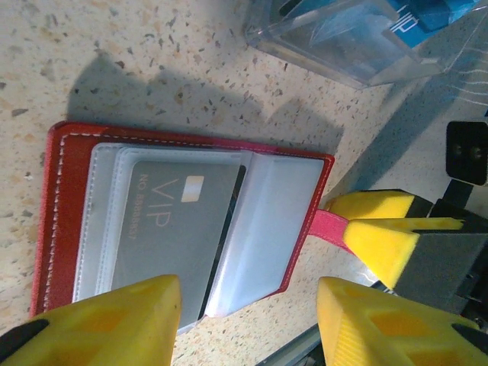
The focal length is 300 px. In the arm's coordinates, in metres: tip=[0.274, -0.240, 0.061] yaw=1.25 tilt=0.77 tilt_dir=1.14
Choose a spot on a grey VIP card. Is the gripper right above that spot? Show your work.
Grey VIP card: pixel (175, 221)
Where the gripper would land: (177, 230)
Gap right in the image ≈ 0.000 m
Gap up in the image ≈ 0.004 m
Image right, in the arm's axes = (cos(yaw), sin(yaw)) = (cos(1.25), sin(1.25)) = (0.315, 0.949)
Image up, in the arm's axes = (-sin(yaw), cos(yaw)) = (-0.949, 0.315)
Move = gap right · image right + gap up · image up = 0.000 · (0.315, 0.949) + 0.004 · (-0.949, 0.315) = (-0.004, 0.001) m
New position = tip + move = (0.274, -0.240) + (-0.004, 0.001) = (0.270, -0.239) m
Distance to move = √((-0.004)² + 0.001²) = 0.004 m
Lined up (within 0.02 m)? 0.004 < 0.02, so yes
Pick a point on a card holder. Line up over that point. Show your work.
Card holder: pixel (62, 197)
Where the gripper would land: (177, 230)
Gap right in the image ≈ -0.033 m
Gap up in the image ≈ 0.029 m
Image right, in the arm's axes = (cos(yaw), sin(yaw)) = (cos(1.25), sin(1.25)) = (0.315, 0.949)
Image up, in the arm's axes = (-sin(yaw), cos(yaw)) = (-0.949, 0.315)
Move = gap right · image right + gap up · image up = -0.033 · (0.315, 0.949) + 0.029 · (-0.949, 0.315) = (-0.038, -0.022) m
New position = tip + move = (0.274, -0.240) + (-0.038, -0.022) = (0.236, -0.262) m
Distance to move = √((-0.038)² + (-0.022)²) = 0.044 m
Lined up before the move (within 0.02 m)? 0.044 ≥ 0.02, so no
